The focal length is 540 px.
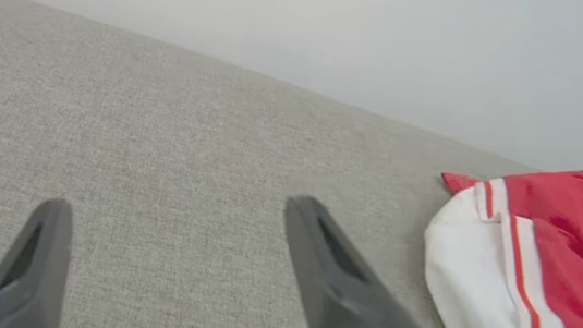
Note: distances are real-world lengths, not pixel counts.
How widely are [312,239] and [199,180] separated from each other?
0.219m

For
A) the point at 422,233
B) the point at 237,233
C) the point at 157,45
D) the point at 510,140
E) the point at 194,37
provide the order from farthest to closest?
the point at 510,140 > the point at 194,37 > the point at 157,45 > the point at 422,233 > the point at 237,233

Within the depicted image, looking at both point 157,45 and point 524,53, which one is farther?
point 524,53

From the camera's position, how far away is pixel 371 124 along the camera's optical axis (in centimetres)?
43.3

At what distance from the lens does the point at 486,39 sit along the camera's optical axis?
2.206 feet

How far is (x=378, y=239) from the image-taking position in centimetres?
32.1

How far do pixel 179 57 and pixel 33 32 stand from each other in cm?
11.5

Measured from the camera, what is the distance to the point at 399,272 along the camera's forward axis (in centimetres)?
30.6

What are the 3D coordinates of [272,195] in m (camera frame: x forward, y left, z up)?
(0.315, 0.011, -0.018)

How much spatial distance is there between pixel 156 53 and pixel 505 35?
1.464 feet

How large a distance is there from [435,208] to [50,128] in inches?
9.66

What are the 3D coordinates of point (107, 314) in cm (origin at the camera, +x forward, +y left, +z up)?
(21.8, 7.7, -6.4)

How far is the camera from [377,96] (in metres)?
0.695

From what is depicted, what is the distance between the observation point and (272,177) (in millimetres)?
329

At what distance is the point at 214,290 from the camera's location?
9.79 inches

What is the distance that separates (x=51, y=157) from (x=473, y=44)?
545mm

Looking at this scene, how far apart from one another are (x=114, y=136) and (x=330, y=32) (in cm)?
38.7

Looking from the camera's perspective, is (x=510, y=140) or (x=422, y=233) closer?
(x=422, y=233)

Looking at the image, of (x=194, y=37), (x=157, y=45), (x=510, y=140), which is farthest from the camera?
(x=510, y=140)

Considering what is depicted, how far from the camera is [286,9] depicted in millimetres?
607

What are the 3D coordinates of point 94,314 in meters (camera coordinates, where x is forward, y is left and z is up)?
(0.216, 0.082, -0.064)

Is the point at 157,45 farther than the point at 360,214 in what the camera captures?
Yes

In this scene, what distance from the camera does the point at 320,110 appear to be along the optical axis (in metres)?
0.424
